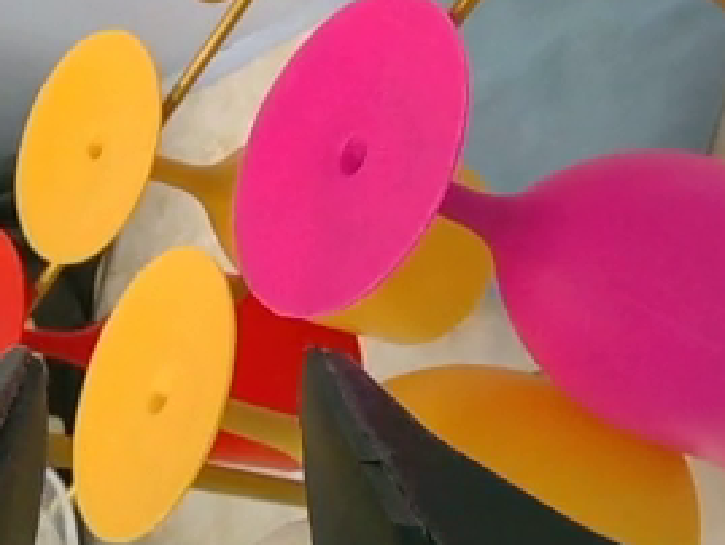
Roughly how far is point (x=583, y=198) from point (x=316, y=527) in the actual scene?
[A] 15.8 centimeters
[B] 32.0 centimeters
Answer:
A
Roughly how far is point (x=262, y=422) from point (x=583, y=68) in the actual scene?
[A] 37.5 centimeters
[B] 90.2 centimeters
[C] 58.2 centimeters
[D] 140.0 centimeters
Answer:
A
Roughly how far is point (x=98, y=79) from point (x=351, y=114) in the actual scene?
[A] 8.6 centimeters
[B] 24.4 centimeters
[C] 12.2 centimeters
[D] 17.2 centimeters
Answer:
C
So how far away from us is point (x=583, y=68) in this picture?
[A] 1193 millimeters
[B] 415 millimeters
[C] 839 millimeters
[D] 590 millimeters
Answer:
D
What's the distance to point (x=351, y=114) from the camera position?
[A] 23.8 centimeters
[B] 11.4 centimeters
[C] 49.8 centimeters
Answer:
A
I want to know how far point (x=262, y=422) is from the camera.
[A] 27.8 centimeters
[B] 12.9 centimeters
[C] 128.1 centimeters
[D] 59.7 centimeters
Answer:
A
